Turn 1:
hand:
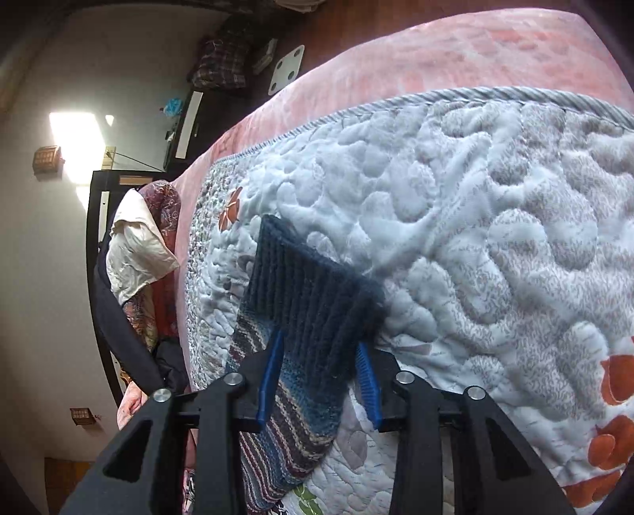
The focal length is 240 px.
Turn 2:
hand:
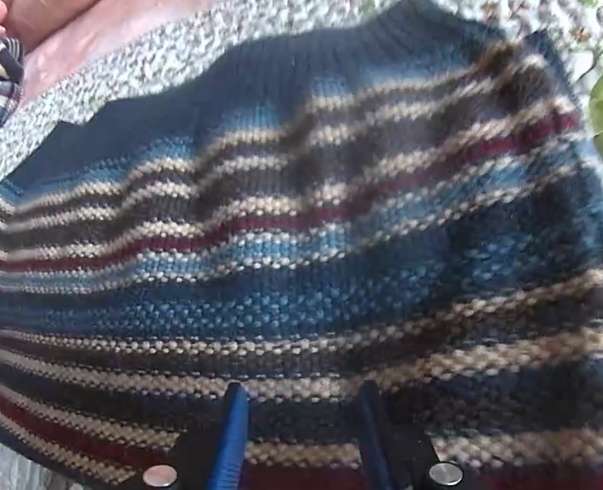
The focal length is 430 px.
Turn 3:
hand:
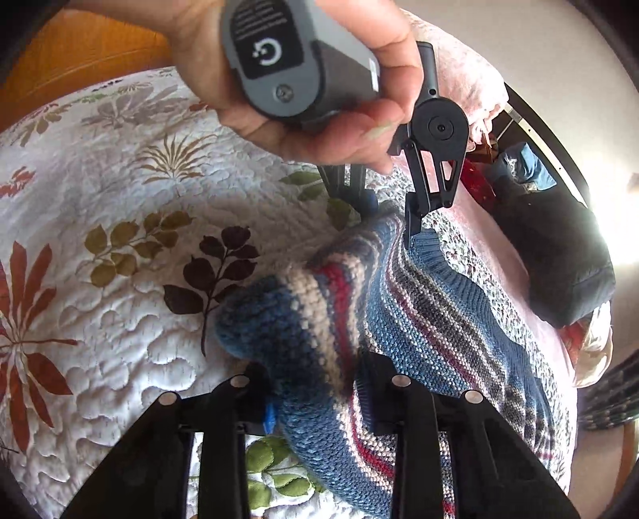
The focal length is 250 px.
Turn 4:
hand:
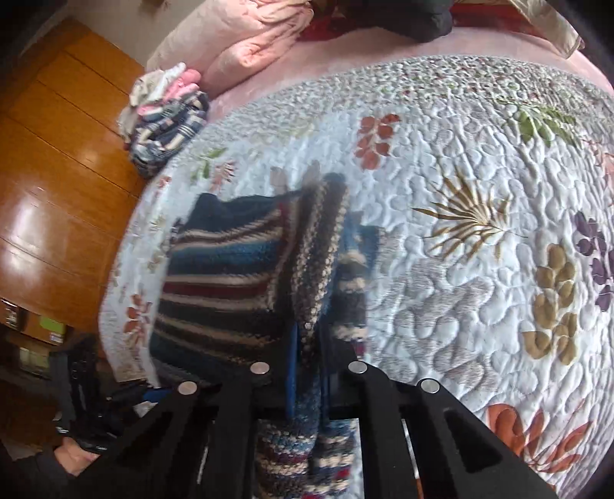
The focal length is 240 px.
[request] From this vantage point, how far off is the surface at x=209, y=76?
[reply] around 60.4 cm
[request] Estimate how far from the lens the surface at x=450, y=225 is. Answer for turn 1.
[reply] around 7.1 cm
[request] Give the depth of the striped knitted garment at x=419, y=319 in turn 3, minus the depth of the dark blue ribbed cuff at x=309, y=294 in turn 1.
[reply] 6.5 cm
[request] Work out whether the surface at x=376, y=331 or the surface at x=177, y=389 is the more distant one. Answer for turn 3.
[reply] the surface at x=376, y=331
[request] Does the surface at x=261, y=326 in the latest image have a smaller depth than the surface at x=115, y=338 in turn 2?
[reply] yes
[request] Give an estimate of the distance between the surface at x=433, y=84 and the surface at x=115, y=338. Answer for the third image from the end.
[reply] around 19.6 cm
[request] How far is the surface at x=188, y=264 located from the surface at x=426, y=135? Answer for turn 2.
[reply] around 12.1 cm
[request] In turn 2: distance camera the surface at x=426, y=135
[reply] around 16.7 cm
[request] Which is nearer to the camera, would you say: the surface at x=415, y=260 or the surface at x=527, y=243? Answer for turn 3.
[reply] the surface at x=415, y=260
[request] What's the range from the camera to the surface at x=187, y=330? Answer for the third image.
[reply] around 13.3 cm
